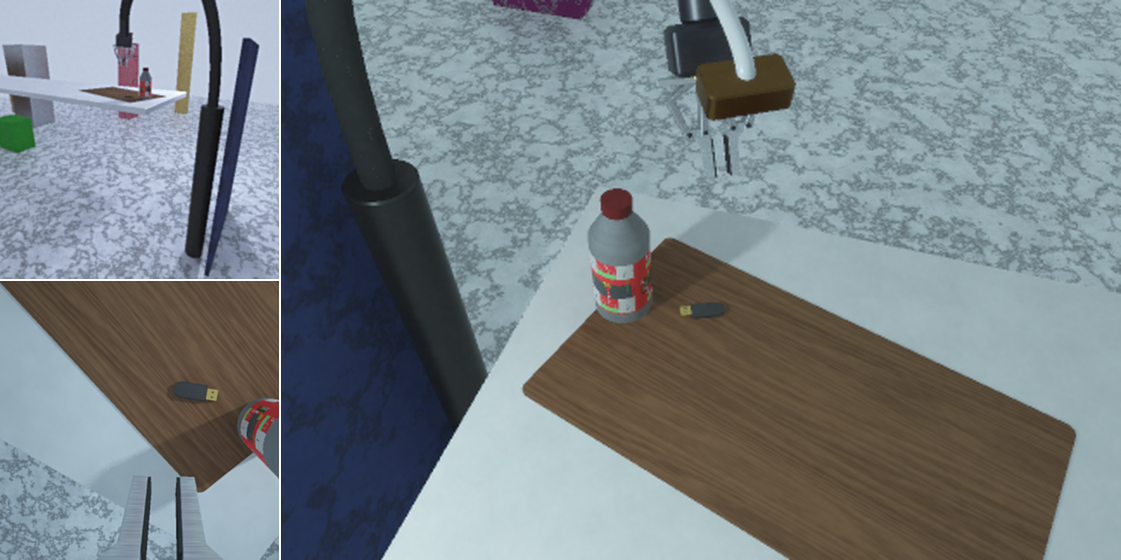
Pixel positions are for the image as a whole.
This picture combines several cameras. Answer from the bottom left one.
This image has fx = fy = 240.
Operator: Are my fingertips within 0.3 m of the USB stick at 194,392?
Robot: Yes
